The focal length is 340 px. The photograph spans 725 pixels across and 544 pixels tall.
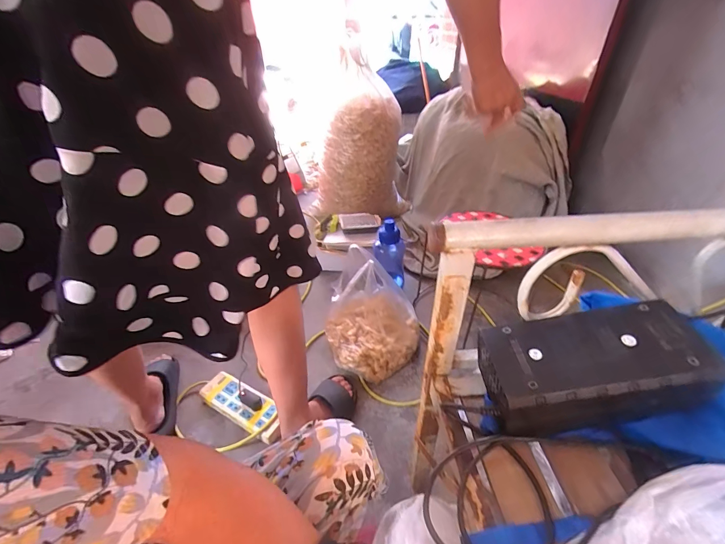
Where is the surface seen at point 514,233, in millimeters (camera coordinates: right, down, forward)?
(157, -40, 357)

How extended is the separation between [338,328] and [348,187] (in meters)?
0.83

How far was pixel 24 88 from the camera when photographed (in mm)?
267

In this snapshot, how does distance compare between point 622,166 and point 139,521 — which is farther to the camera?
point 622,166

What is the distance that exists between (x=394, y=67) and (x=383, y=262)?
200.6 centimetres

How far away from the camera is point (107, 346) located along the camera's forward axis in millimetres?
391

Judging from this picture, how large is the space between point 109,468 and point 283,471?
136 mm

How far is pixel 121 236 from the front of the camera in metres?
0.34

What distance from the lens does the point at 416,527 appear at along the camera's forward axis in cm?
34.9

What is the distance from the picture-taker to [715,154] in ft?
2.97

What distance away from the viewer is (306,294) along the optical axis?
1.30 m

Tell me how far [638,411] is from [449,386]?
0.20 meters

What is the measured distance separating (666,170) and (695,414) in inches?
39.16

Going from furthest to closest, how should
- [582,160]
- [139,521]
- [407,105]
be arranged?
[407,105]
[582,160]
[139,521]

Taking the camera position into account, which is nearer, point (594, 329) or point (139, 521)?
point (139, 521)

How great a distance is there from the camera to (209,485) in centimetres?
24.7

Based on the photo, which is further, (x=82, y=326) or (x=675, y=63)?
(x=675, y=63)

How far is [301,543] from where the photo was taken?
0.778 ft

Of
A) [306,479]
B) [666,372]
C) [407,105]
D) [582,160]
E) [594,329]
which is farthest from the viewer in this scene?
[407,105]

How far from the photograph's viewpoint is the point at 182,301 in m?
0.44

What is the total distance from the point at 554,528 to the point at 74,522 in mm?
381

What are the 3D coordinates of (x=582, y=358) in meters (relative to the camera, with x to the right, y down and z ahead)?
(0.235, 0.092, 0.368)

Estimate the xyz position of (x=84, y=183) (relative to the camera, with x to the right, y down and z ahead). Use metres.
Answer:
(-0.225, -0.072, 0.279)
